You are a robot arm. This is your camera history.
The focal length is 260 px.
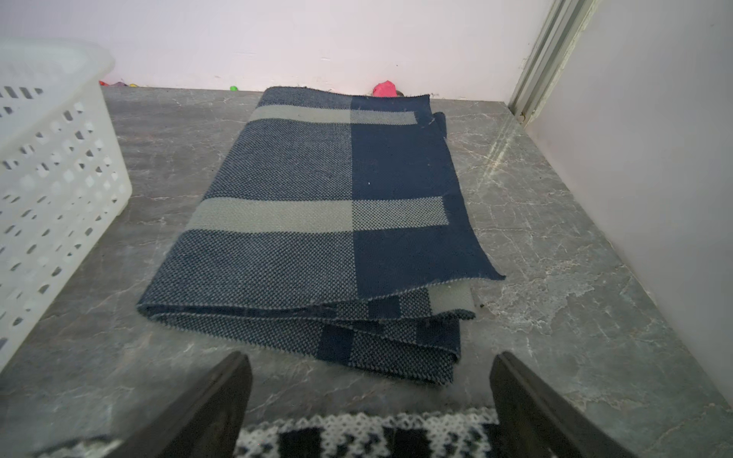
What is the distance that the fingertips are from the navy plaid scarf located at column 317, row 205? 14.1 cm
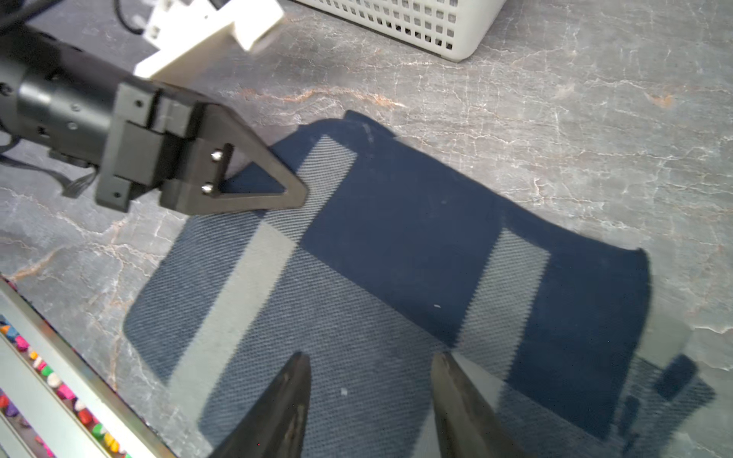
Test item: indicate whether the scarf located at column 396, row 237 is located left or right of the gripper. right
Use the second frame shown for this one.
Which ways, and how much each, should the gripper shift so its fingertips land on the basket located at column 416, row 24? right by 4.6 cm, up by 13.8 cm, forward by 23.2 cm
